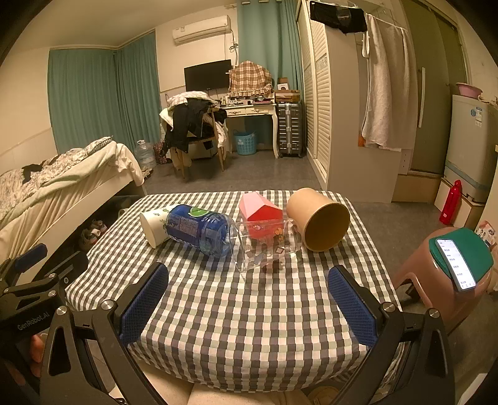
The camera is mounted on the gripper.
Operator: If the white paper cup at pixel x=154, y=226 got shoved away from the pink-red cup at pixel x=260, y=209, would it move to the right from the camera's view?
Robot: no
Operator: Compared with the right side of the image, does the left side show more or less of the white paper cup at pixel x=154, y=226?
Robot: more
